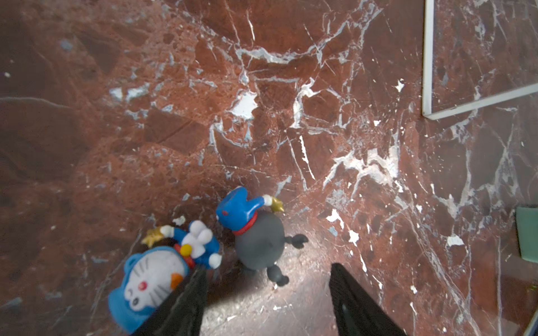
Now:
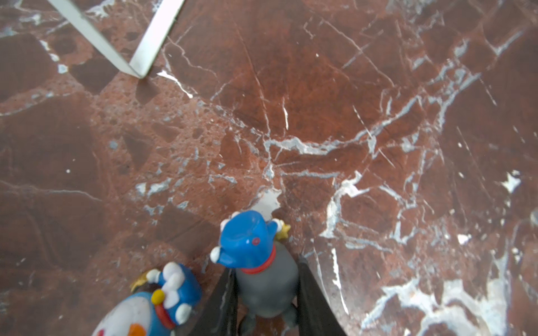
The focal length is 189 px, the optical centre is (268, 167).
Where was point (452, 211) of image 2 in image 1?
[370, 105]
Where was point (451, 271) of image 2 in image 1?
[371, 143]
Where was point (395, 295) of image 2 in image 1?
[341, 162]
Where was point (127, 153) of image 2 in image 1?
[88, 55]
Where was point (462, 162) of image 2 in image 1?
[374, 72]
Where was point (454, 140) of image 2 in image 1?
[369, 56]
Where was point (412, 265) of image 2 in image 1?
[350, 142]
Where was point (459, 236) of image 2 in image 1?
[374, 121]
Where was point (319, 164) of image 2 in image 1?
[283, 71]
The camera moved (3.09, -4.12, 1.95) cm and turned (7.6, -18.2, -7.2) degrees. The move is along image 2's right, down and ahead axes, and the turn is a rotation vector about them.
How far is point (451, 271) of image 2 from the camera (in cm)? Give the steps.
In image 1: (371, 143)
Lens distortion: small, but non-square pixels can throw off triangulation
Depth ~ 10.8 cm
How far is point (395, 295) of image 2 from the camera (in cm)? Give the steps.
In image 1: (341, 162)
Lens distortion: small, but non-square pixels can throw off triangulation
Depth ~ 10.4 cm
